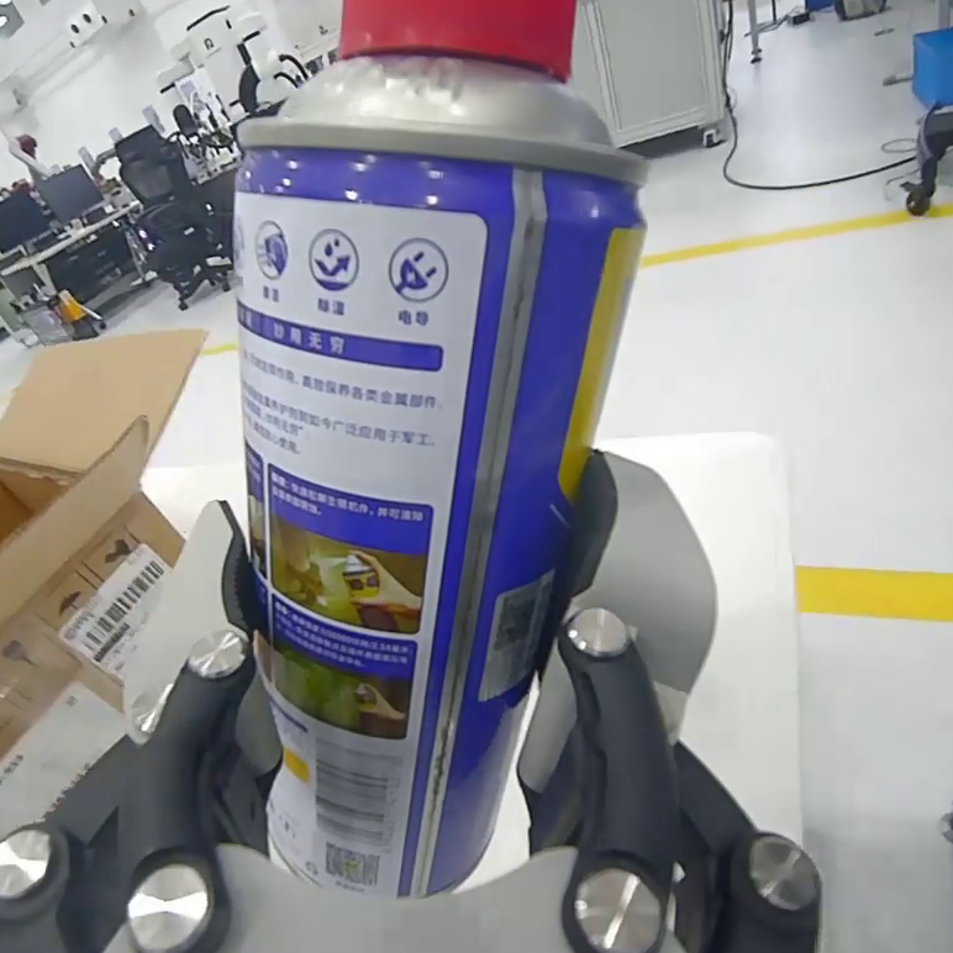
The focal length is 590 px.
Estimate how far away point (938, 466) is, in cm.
111.1
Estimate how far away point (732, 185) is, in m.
2.592
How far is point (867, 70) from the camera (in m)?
3.212
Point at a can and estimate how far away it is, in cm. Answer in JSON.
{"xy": [437, 227], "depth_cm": 6.8}
